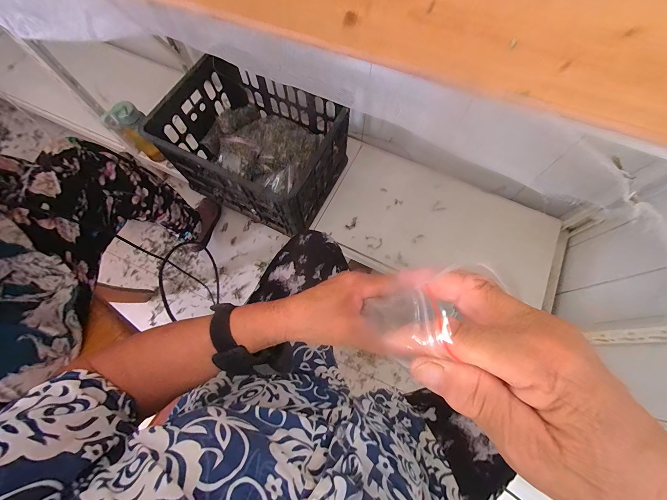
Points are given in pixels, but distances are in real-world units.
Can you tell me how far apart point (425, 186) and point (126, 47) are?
1284mm

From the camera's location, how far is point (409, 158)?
1.064m

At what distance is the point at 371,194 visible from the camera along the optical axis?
0.928 meters

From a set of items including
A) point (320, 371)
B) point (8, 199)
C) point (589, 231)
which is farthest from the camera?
point (589, 231)

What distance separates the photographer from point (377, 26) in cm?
20.2

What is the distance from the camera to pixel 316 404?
0.331m

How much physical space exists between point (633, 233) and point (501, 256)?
11.01 inches

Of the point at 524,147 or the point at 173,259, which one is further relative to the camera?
the point at 173,259

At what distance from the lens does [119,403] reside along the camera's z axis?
25.3 centimetres

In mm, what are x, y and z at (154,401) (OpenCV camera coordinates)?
(-171, 145, 268)

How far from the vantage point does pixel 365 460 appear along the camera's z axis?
264mm

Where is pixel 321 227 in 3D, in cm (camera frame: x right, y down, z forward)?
(-3.9, -7.0, 89.2)

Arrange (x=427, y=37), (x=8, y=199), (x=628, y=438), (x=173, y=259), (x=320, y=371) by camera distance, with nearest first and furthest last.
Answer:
(x=628, y=438) → (x=427, y=37) → (x=320, y=371) → (x=8, y=199) → (x=173, y=259)

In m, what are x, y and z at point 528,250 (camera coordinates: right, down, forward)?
(0.588, 0.002, 0.846)

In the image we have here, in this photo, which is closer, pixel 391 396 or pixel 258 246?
pixel 391 396

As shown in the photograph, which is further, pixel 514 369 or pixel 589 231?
pixel 589 231

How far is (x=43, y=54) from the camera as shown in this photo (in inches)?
29.34

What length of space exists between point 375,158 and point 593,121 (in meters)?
0.819

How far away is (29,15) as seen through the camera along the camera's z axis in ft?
1.040

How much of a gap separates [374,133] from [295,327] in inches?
37.59

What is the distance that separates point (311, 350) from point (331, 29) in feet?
1.331

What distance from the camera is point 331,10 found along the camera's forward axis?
20.4 cm

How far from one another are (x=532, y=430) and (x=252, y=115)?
107.5cm
